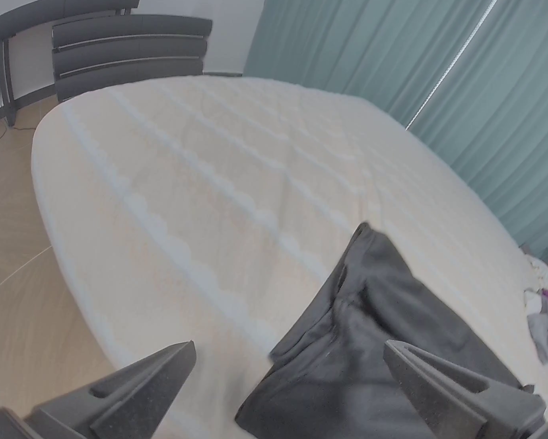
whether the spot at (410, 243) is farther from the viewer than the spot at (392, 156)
nope

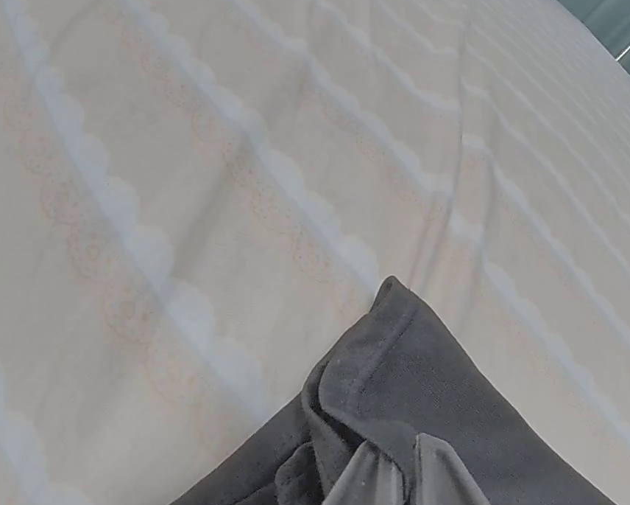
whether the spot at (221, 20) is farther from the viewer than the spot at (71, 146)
yep

